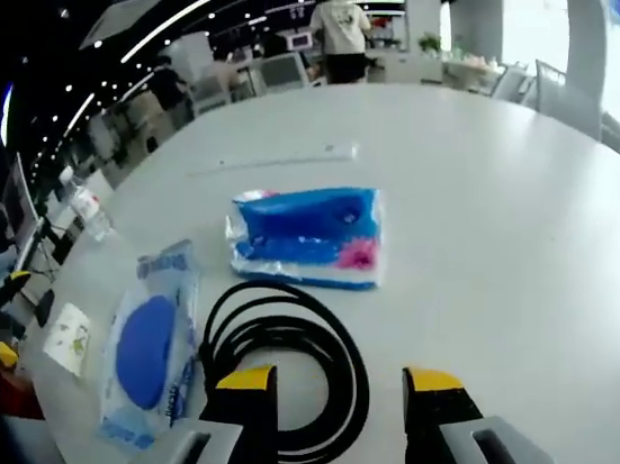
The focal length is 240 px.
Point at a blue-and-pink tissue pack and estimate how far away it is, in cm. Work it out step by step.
Pixel: (317, 236)
Endpoints: (304, 191), (304, 283)
Span in the image = 283 - 191 = 92 px
Actual span ≈ 7.4 cm
Distance = focal length · actual span / span in the image = 240 · 7.4 / 92 = 19.3 cm
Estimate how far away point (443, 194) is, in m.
0.23
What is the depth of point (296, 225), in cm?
19.7
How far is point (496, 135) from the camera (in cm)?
33.8
